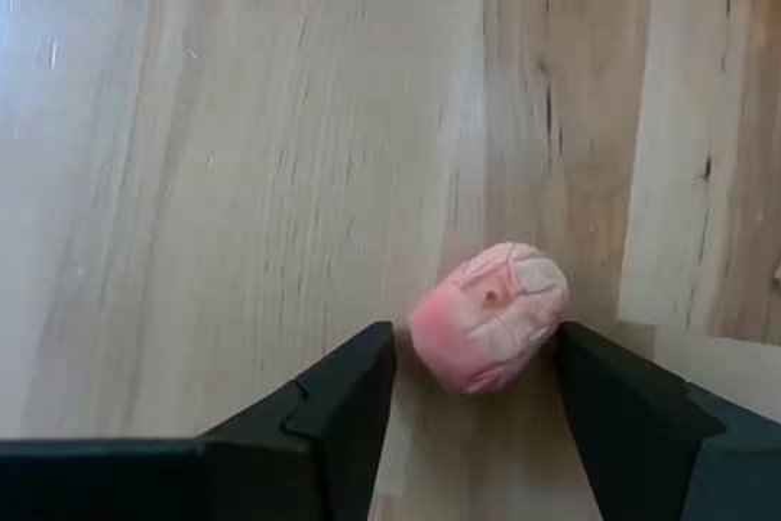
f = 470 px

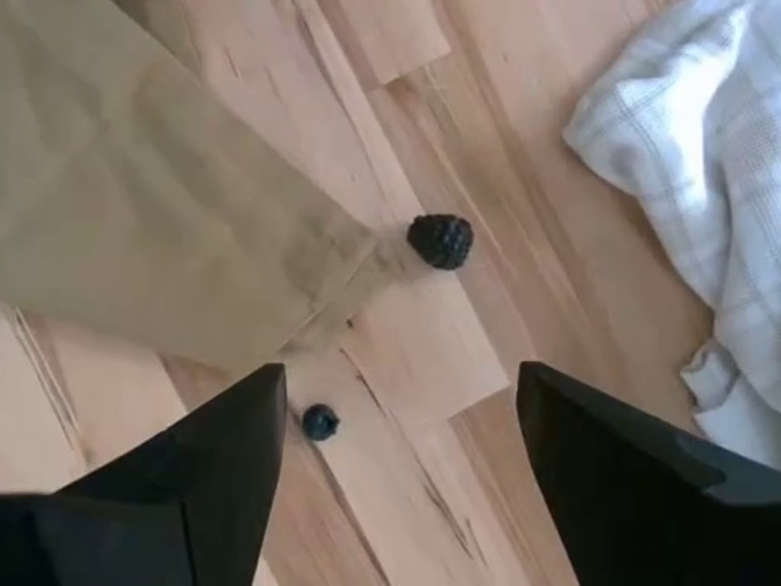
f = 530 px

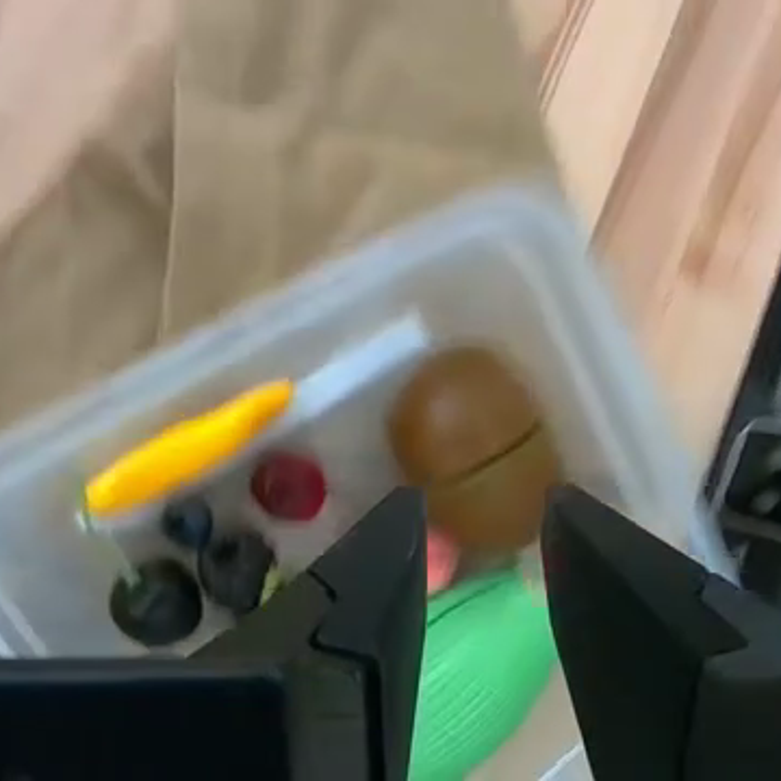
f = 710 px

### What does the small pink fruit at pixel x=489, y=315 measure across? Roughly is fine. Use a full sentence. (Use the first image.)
A gripper closing on the small pink fruit at pixel x=489, y=315 needs an opening of about 3 centimetres.

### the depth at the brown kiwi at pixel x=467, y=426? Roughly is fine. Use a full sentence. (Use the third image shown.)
The distance between the lens and the brown kiwi at pixel x=467, y=426 is 21 centimetres.

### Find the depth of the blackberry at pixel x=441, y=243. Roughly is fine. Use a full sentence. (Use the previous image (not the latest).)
Seen from the camera, the blackberry at pixel x=441, y=243 lies at a depth of 22 centimetres.

